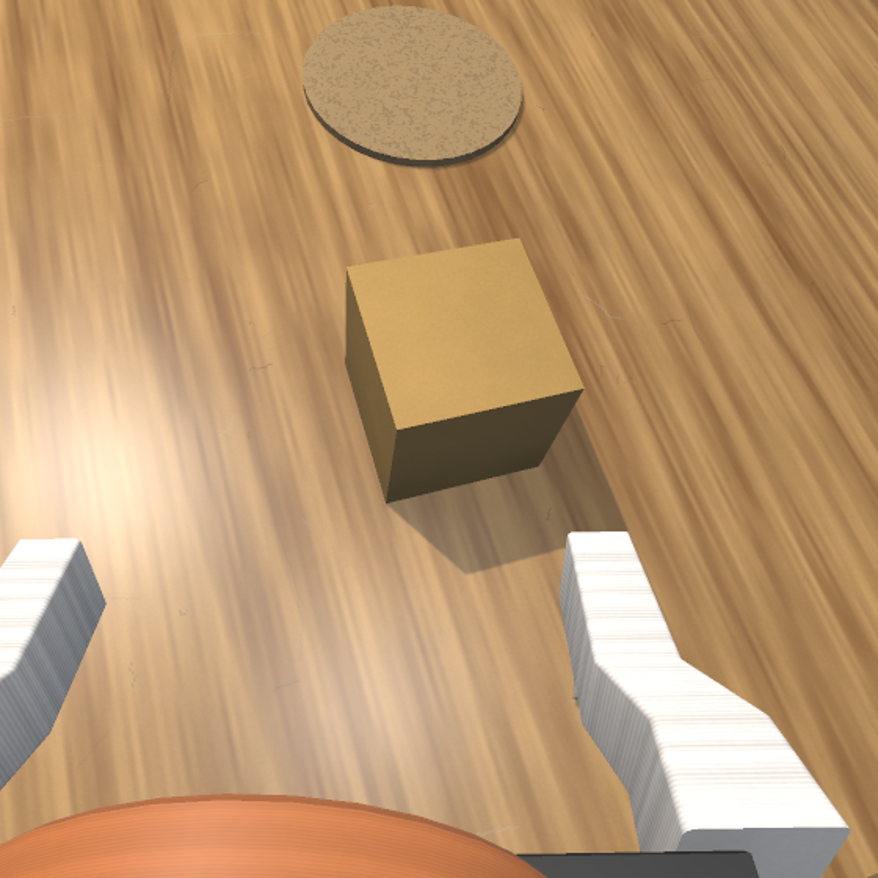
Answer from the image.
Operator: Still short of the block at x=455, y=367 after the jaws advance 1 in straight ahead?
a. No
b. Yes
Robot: b
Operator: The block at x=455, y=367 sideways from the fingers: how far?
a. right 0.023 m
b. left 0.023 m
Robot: a
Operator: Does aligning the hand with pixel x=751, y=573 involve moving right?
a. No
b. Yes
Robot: b
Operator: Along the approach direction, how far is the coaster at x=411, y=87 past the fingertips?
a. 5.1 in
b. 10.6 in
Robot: b
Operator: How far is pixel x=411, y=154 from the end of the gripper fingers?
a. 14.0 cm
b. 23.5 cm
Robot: b
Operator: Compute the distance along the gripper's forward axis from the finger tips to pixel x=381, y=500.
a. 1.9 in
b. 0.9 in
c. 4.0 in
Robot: c
